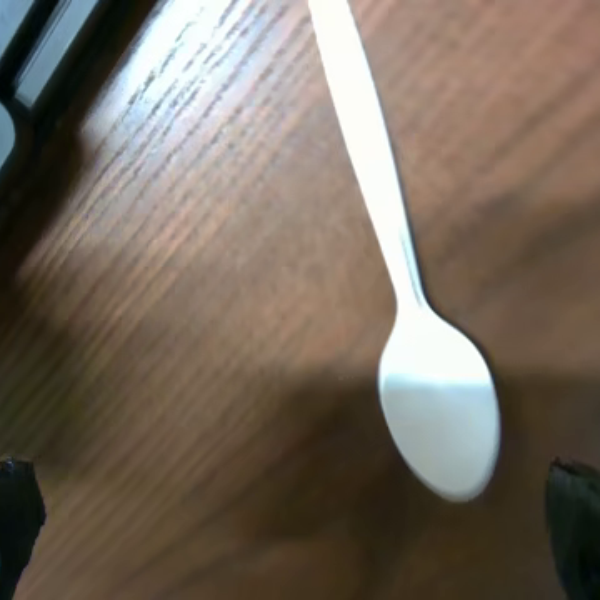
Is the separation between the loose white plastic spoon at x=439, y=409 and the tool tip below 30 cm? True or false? True.
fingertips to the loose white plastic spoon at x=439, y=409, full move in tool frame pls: Right by 5.6 cm, down by 4.9 cm, forward by 8.8 cm.
